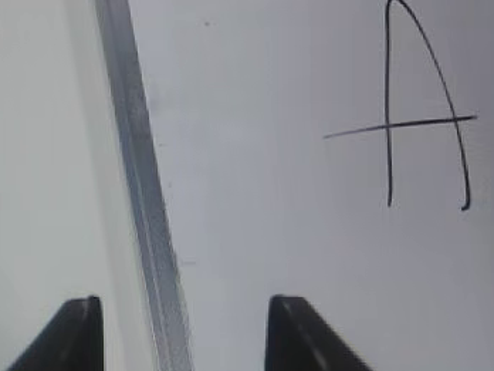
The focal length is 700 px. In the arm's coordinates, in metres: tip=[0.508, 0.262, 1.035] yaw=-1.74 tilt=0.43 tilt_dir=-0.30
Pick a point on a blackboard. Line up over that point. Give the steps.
Blackboard: at (145, 175)
Where the gripper would land: (149, 247)
Gap right in the image ≈ -0.003 m
Gap up in the image ≈ 0.039 m
Image right, in the arm's axes = (cos(yaw), sin(yaw)) = (cos(-1.74), sin(-1.74)) = (-0.168, -0.986)
Image up, in the arm's axes = (-sin(yaw), cos(yaw)) = (0.986, -0.168)
Move = gap right * image right + gap up * image up = -0.003 * (-0.168, -0.986) + 0.039 * (0.986, -0.168) = (0.039, -0.004) m
Target = tip + move = (0.508, 0.262) + (0.039, -0.004) = (0.547, 0.258) m
Distance to move = sqrt(0.039^2 + (-0.004)^2) = 0.039 m
Lined up to begin with (within 0.02 m)? 0.039 >= 0.02, so no
